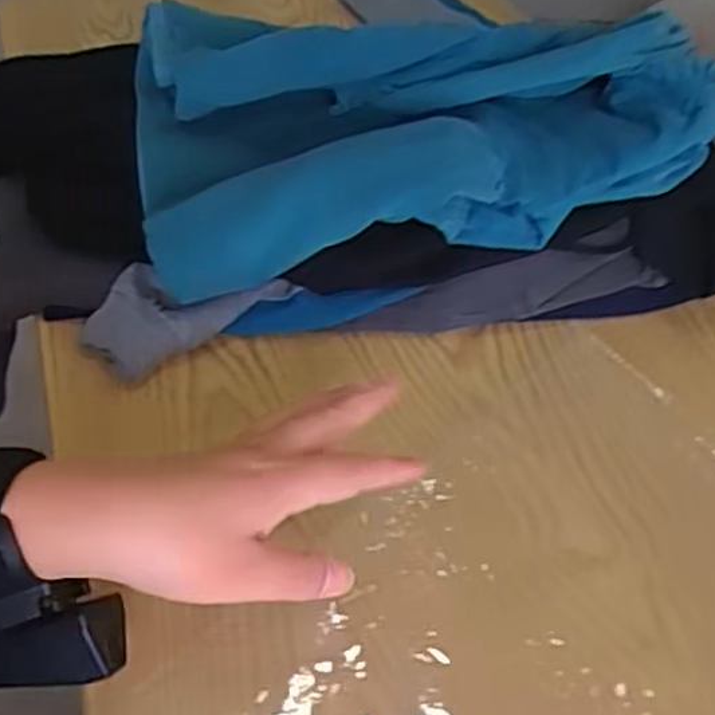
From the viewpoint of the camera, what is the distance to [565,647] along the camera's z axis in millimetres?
426

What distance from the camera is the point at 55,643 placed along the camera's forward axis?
1.109 feet

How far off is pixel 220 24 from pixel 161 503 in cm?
39.0

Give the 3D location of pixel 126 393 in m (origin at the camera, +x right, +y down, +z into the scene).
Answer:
(-0.139, 0.022, 0.495)

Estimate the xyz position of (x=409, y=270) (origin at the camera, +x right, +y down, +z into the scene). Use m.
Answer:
(0.035, -0.059, 0.557)

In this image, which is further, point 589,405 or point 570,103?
point 570,103

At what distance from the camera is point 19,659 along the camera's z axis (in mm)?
340

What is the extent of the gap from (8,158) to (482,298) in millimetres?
355

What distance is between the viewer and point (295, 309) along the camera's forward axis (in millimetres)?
544

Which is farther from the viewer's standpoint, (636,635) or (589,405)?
(589,405)

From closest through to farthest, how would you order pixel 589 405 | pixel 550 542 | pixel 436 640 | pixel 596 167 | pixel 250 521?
pixel 250 521, pixel 436 640, pixel 550 542, pixel 589 405, pixel 596 167

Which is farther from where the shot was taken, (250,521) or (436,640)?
(436,640)

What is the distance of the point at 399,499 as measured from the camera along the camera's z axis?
1.475ft

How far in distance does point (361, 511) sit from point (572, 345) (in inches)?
8.33

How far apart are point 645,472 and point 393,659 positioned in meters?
0.196

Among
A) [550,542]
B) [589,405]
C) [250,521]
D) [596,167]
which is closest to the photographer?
[250,521]

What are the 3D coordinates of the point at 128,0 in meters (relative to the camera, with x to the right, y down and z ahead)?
(-0.222, -0.346, 0.768)

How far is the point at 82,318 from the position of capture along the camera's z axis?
522 millimetres

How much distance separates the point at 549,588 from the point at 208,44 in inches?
16.26

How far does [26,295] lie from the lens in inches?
20.68

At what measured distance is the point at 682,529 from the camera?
481 mm

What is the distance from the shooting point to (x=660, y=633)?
1.449ft

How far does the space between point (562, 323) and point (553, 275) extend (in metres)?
0.035
